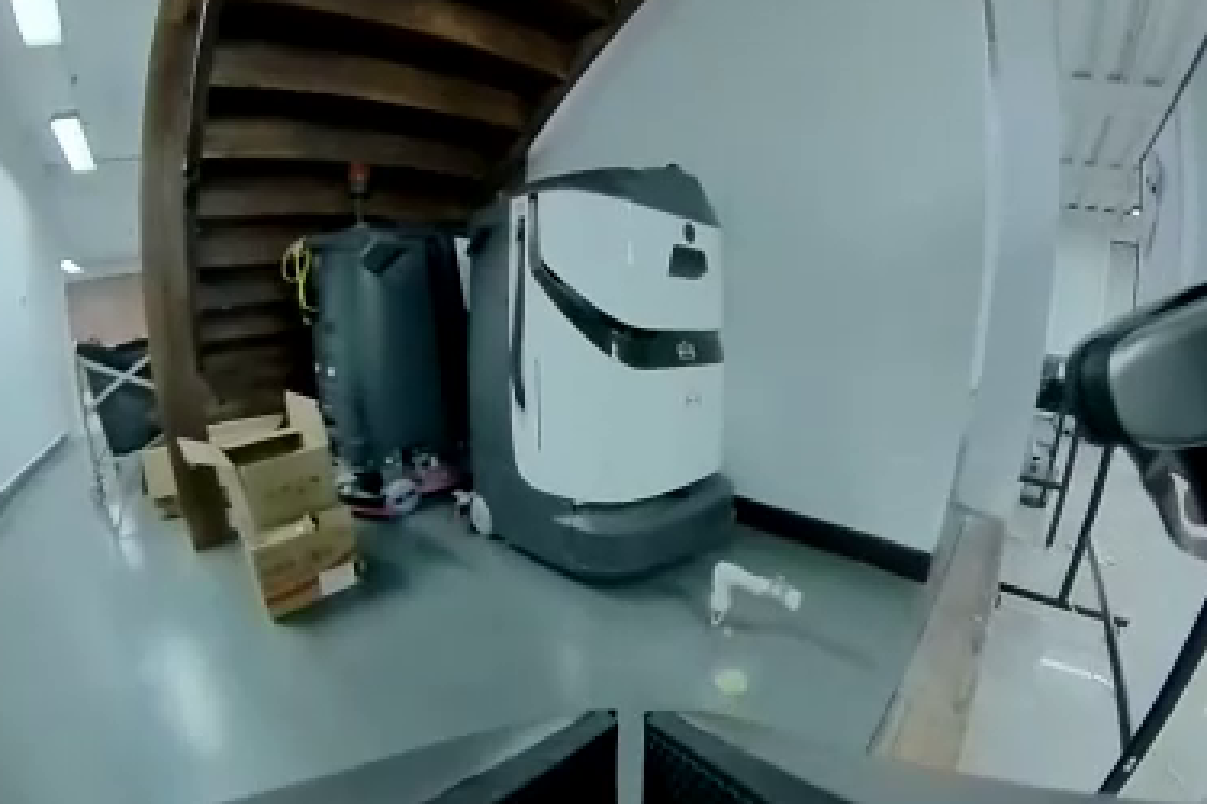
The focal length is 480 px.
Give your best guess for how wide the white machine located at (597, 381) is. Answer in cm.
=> ~70.0 centimeters
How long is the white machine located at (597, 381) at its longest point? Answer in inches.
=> ~38.9 inches
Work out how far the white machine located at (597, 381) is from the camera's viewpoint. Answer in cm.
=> ~112.3 centimeters
